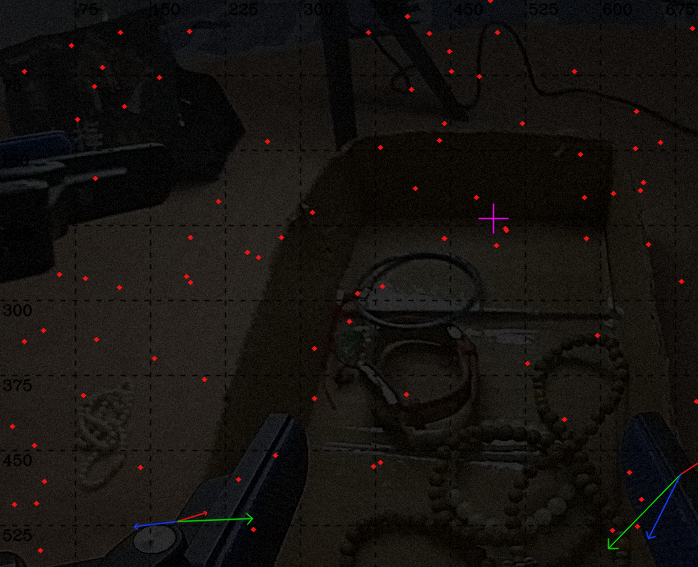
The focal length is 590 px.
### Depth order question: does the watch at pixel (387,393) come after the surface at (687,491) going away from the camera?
yes

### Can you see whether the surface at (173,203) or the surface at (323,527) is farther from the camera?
The surface at (173,203).

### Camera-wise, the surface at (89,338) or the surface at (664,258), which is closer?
The surface at (664,258) is in front.

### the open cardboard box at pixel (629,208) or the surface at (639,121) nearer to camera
Going with the open cardboard box at pixel (629,208).

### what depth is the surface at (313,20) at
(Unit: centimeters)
I'd estimate 67.5 centimetres.

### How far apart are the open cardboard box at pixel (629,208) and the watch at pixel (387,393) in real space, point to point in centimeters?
Somewhere around 15.2 centimetres.

